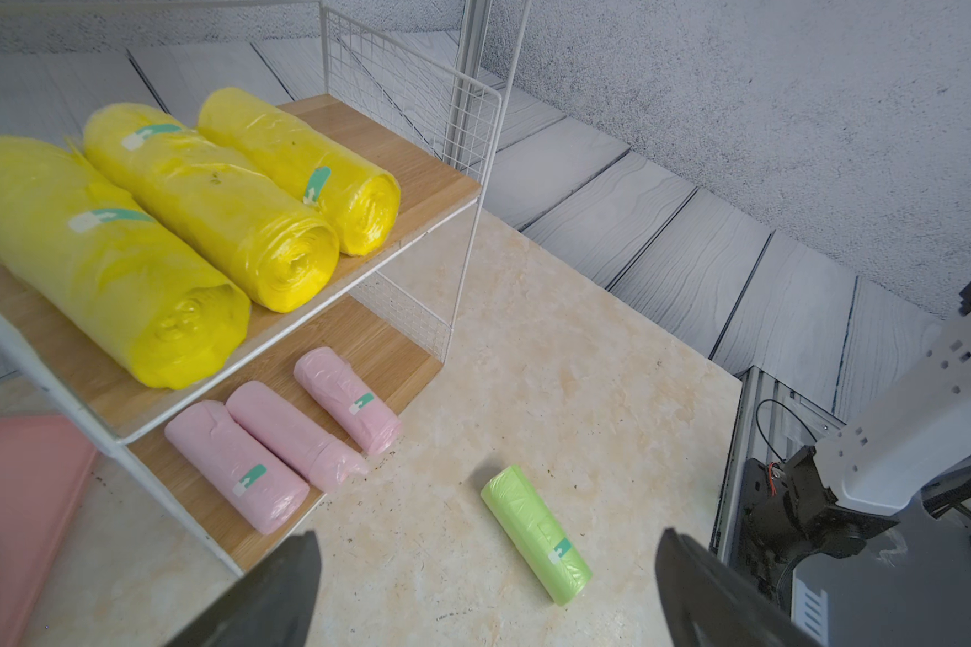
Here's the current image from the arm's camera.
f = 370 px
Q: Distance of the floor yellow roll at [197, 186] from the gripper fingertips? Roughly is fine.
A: Approximately 20 cm.
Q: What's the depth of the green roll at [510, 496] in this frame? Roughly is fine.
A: Its depth is about 39 cm.
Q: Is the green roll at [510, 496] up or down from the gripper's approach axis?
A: Move the gripper down.
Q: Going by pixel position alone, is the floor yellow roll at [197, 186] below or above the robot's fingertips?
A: The floor yellow roll at [197, 186] appears above the robot's fingertips in the picture.
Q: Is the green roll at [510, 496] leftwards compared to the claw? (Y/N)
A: N.
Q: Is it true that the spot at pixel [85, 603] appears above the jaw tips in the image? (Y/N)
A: N.
